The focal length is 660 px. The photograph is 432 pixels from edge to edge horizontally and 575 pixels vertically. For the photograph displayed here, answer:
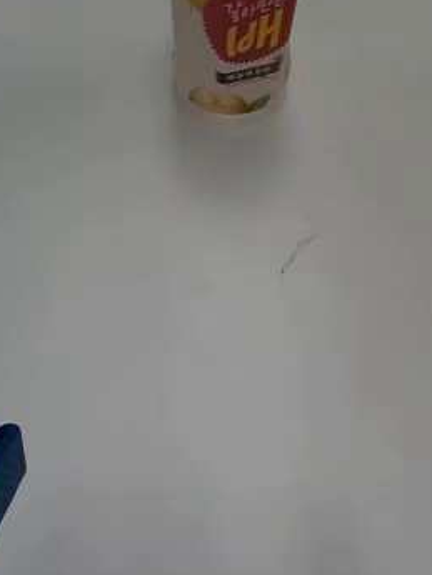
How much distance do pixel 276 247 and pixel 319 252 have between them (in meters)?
0.024

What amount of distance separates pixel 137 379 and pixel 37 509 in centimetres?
7.3

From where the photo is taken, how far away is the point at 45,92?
0.378 metres

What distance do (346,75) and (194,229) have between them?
0.455 ft

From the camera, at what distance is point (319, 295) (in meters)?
0.349

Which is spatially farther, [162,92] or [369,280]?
[162,92]

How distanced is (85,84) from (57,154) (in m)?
0.049

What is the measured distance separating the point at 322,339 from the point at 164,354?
0.082m

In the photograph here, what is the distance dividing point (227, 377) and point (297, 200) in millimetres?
107

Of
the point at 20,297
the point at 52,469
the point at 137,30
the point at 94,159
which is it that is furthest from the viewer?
the point at 137,30

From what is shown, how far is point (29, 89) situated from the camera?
37.7 cm

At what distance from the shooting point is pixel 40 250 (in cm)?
34.8

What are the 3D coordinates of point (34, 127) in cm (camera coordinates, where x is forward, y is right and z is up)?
(37.0, -10.1, 9.0)

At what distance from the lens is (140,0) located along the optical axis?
0.404 m

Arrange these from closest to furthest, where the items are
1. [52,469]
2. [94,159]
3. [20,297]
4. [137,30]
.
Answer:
1. [52,469]
2. [20,297]
3. [94,159]
4. [137,30]

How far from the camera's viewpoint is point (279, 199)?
1.199 feet

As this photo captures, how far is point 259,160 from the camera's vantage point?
1.222ft

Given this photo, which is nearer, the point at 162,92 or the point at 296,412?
the point at 296,412

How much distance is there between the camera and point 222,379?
1.094 ft

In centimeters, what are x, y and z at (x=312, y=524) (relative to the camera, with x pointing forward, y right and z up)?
(31.4, 4.6, -11.2)

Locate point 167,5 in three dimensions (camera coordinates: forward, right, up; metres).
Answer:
(0.403, -0.030, 0.177)

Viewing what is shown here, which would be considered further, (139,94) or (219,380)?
(139,94)

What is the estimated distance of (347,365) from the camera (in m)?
0.337
